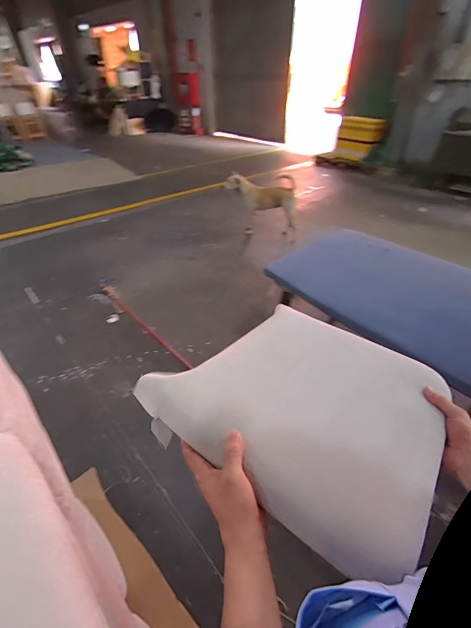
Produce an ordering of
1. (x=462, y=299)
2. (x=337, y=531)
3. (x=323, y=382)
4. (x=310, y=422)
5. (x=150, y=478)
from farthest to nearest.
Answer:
(x=150, y=478), (x=462, y=299), (x=323, y=382), (x=310, y=422), (x=337, y=531)

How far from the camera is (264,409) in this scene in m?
0.511

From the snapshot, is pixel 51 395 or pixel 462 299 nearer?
pixel 462 299

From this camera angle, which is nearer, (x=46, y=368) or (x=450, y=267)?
(x=450, y=267)

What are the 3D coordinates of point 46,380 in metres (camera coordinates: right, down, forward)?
(-1.164, 0.411, 1.950)

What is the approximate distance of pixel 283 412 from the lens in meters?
0.516

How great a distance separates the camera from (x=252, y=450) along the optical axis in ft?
1.451

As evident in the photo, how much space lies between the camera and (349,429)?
0.507 m

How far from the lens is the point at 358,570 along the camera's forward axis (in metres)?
0.357

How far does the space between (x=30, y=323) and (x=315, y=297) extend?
2.126m

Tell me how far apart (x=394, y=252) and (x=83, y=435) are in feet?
5.927

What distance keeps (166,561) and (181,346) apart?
3.786 feet

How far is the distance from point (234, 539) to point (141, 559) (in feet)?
3.221

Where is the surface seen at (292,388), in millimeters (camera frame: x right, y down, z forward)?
(102, 133, 566)

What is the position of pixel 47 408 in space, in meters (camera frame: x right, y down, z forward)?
(-1.038, 0.524, 1.749)

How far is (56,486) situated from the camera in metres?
0.638

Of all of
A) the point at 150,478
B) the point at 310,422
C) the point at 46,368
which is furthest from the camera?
the point at 46,368

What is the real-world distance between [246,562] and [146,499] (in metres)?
1.223

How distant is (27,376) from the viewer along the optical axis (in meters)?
1.978

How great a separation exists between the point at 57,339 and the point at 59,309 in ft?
1.193

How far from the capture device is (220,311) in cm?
223.0

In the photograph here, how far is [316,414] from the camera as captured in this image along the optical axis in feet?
1.717

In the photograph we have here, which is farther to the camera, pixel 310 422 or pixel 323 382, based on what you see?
pixel 323 382
